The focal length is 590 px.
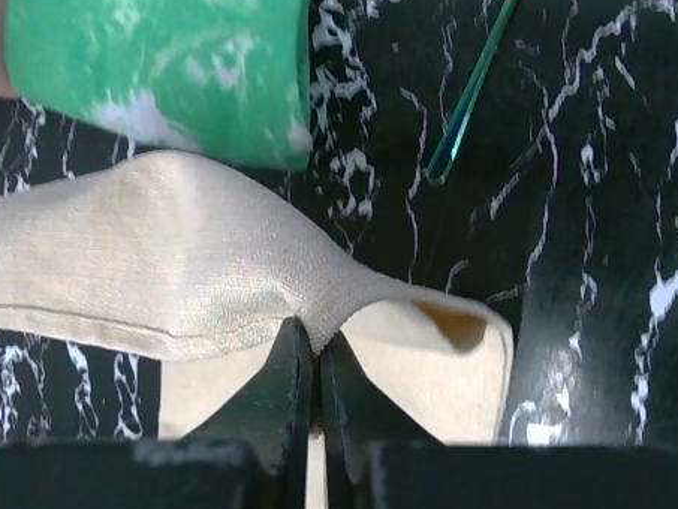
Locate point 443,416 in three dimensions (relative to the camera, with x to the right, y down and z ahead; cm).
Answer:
(6.5, 10.2, 36.7)

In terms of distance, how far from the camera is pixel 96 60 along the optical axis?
39.9 centimetres

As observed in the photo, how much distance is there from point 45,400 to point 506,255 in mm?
415

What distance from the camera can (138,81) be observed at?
0.387 metres

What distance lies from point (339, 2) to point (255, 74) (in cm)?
7.6

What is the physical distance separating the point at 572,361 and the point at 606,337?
0.076ft

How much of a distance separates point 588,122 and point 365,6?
149 millimetres

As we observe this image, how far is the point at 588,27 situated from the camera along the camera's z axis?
314 millimetres

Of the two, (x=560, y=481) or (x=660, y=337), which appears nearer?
(x=560, y=481)

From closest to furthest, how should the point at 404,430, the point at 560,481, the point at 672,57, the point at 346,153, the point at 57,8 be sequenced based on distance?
the point at 560,481
the point at 404,430
the point at 672,57
the point at 346,153
the point at 57,8

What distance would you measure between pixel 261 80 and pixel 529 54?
151 millimetres

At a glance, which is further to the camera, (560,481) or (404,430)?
(404,430)

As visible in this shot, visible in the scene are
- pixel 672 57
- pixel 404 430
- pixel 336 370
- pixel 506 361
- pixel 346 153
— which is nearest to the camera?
pixel 404 430

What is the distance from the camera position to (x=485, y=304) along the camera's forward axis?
350 millimetres

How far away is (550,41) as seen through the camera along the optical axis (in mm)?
322

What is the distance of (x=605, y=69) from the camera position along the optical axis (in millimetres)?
313

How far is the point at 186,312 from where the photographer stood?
0.172 m

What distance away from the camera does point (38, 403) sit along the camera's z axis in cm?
51.4

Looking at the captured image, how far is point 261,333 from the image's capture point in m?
0.162

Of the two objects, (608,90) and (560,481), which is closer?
(560,481)

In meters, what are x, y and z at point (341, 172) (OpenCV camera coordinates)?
(0.002, -0.052, 0.377)

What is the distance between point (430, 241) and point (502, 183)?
54mm

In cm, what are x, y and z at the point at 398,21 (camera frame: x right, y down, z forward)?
(3.6, -13.9, 35.3)
